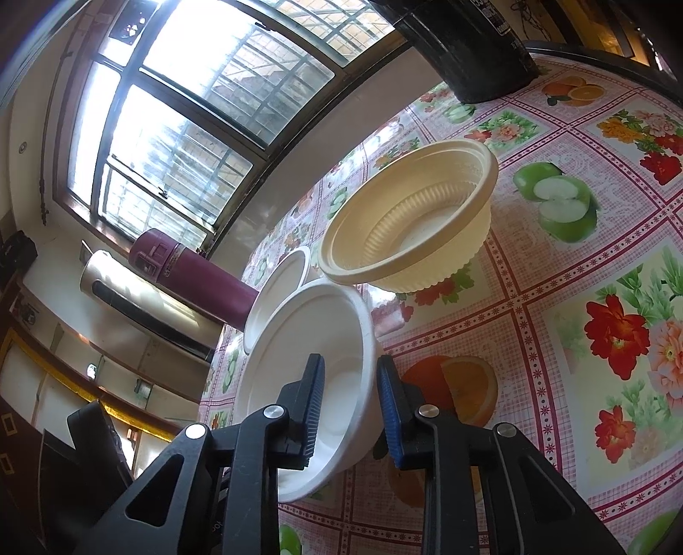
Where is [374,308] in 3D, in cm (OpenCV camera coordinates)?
(2.1, 1.2, 21.1)

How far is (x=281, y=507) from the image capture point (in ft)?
0.536

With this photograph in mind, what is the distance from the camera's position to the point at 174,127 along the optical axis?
3.406 feet

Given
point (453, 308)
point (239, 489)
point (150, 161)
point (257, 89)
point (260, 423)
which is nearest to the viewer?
point (239, 489)

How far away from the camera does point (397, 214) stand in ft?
0.746

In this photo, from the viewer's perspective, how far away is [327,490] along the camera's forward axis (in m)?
0.146

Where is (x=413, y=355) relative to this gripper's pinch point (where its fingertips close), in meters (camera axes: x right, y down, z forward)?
(0.040, 0.003, 0.031)

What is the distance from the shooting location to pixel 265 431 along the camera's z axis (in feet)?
0.224

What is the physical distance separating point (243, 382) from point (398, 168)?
22.8cm

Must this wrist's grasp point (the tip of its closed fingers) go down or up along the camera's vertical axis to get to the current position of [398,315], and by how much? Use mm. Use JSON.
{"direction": "up", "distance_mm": 21}

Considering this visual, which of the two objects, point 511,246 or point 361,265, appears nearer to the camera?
point 511,246

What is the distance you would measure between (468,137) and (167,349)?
7.785ft

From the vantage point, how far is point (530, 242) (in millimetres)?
131

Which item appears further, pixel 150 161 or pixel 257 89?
pixel 150 161

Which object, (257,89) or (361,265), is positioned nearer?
(361,265)

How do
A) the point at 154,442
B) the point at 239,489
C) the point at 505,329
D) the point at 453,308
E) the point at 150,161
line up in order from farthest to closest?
1. the point at 154,442
2. the point at 150,161
3. the point at 453,308
4. the point at 505,329
5. the point at 239,489

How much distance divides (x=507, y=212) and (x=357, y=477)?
8.08 inches

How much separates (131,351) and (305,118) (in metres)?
2.062

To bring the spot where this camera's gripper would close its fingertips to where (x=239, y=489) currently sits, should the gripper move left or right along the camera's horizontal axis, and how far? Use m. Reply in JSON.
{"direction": "left", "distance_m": 0.027}

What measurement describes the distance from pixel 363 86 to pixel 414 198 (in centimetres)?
98.1

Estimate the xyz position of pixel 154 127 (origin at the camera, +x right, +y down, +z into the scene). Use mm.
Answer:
(-1158, -994, 1000)

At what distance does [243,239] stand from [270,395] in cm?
145.0

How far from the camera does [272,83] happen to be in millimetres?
987

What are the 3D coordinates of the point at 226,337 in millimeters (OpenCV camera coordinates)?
(-254, 92, 504)

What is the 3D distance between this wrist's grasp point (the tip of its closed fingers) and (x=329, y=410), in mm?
79

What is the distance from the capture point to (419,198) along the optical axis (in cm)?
21.8

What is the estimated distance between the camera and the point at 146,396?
143.9 centimetres
